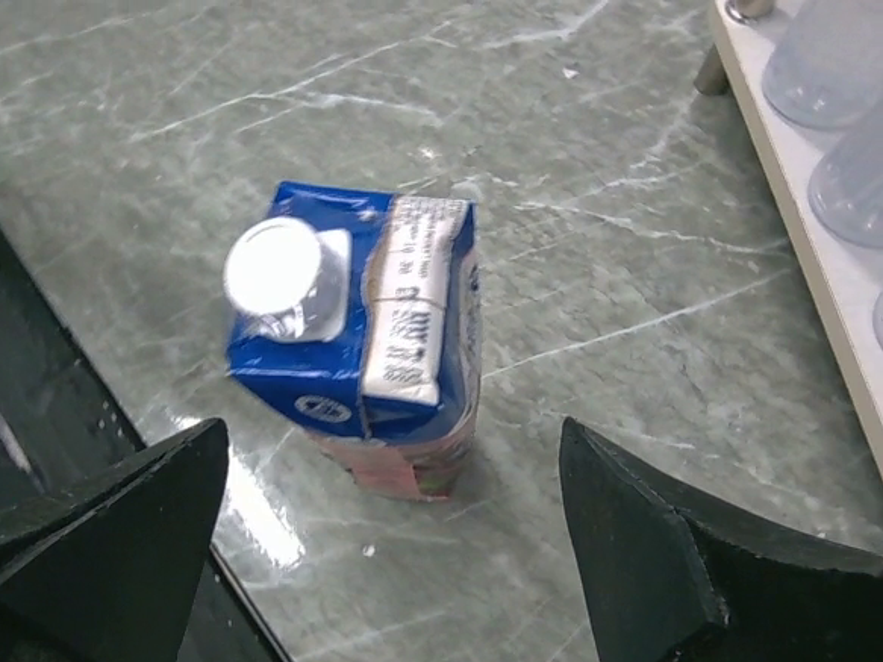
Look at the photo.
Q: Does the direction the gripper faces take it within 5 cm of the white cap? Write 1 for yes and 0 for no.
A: 1
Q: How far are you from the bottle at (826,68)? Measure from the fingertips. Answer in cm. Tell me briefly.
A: Close to 34.3 cm.
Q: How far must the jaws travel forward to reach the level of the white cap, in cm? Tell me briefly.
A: Something like 4.0 cm.
